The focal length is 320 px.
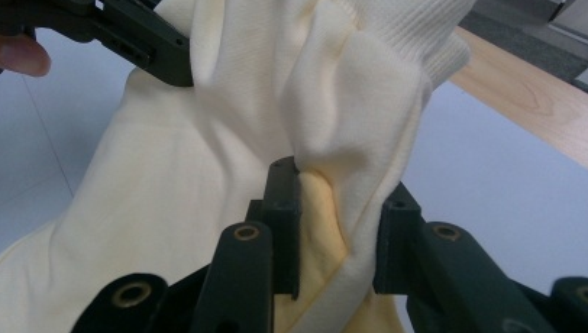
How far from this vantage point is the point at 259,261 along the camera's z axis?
0.199 ft

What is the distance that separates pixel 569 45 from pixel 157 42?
161.3 cm

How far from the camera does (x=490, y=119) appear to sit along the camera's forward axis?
248mm

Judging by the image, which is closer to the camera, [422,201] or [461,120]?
[422,201]

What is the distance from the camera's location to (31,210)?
23.2 centimetres

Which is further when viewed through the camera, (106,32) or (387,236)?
(106,32)

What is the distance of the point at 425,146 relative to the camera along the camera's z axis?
23.8 centimetres

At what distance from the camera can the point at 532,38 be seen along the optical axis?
1.234 meters

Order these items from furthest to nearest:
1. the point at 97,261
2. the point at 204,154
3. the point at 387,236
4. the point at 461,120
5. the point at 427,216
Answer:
the point at 461,120, the point at 427,216, the point at 97,261, the point at 204,154, the point at 387,236

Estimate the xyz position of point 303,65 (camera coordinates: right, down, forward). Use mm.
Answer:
(3, -27, 84)

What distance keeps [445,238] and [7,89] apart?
39.6 cm

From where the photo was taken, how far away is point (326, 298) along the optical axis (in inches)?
3.20

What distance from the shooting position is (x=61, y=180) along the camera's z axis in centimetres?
24.5

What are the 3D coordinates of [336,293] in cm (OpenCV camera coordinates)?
(1.1, 3.3, 8.1)

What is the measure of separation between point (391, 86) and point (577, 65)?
152.4cm

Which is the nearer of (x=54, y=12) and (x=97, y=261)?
(x=54, y=12)

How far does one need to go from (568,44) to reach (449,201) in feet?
4.835

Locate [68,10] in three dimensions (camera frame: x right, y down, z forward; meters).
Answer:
(-0.083, -0.058, 0.116)

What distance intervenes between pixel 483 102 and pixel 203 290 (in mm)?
309

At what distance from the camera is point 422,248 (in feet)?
0.226

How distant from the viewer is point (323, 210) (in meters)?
0.086

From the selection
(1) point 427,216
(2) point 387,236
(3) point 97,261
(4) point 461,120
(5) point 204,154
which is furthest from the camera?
(4) point 461,120
